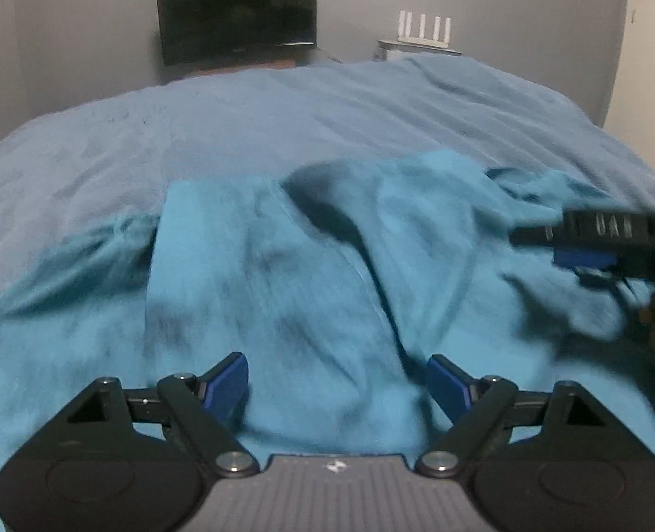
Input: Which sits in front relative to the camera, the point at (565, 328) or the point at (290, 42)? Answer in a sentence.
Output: Measured from the camera, the closer of the point at (565, 328) and the point at (290, 42) is the point at (565, 328).
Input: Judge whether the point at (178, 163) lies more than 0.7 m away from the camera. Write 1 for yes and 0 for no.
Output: 0
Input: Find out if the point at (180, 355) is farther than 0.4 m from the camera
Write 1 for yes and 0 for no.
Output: 0
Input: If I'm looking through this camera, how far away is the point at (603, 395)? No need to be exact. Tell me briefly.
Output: The point at (603, 395) is at a depth of 0.16 m.
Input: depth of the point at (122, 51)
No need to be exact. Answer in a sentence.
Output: The distance from the camera to the point at (122, 51) is 1.41 m.
